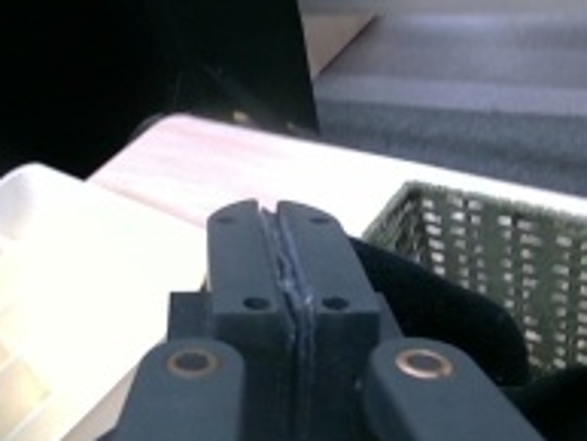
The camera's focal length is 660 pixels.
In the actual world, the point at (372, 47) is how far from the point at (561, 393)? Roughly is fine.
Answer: 1.93 m.
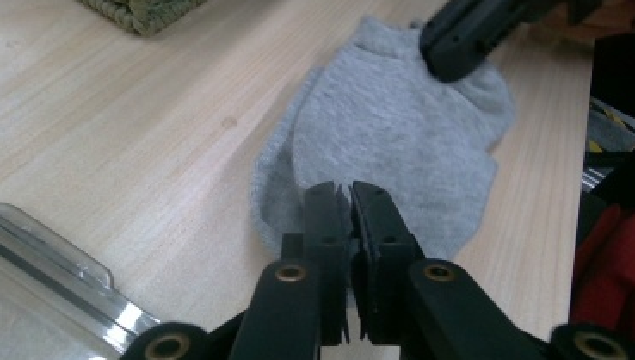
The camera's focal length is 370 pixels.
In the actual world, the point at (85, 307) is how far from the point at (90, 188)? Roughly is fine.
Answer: 0.04 m.
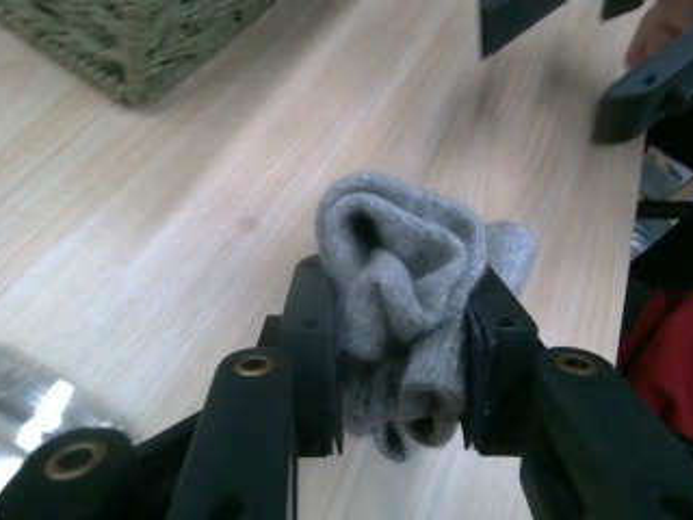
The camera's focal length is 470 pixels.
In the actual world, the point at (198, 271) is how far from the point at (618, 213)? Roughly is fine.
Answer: 0.20 m.
